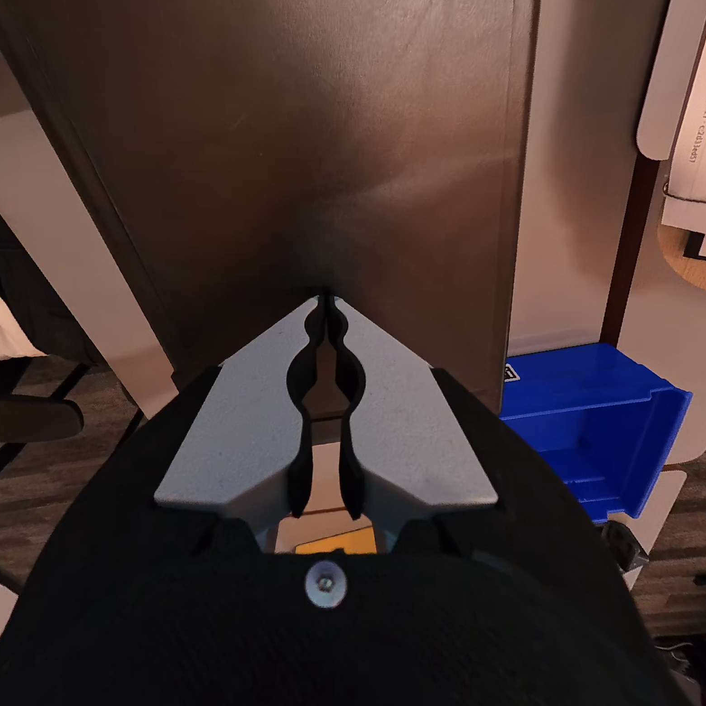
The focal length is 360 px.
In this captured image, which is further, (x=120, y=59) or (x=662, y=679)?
(x=120, y=59)

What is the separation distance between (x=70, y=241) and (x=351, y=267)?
347mm

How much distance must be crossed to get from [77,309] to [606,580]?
1.562 ft

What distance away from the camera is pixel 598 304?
0.416 meters

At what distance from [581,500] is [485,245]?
1.595ft

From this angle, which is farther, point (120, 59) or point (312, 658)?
point (120, 59)

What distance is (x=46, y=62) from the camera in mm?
97

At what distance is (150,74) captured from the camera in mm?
101

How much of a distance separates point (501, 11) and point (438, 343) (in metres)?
0.114

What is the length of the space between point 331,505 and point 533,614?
2.041 ft

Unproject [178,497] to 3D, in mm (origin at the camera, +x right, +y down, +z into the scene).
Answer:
(-31, 25, 64)

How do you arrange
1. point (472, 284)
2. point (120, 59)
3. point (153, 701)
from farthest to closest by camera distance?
point (472, 284), point (120, 59), point (153, 701)

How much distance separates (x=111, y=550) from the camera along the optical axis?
0.056 m

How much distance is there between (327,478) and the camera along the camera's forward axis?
0.584 meters

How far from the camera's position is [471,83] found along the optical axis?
4.33 inches

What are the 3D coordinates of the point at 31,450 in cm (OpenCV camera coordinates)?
(-148.0, 44.3, 159.0)

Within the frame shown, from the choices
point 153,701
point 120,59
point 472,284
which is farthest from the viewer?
point 472,284

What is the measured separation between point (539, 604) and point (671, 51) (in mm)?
405

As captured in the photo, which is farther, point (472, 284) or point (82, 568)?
point (472, 284)

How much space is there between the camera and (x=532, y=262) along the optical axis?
382 millimetres

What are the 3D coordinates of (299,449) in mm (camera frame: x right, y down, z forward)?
(-11, 19, 74)

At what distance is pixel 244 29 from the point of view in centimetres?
9.7

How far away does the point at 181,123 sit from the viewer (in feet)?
0.357
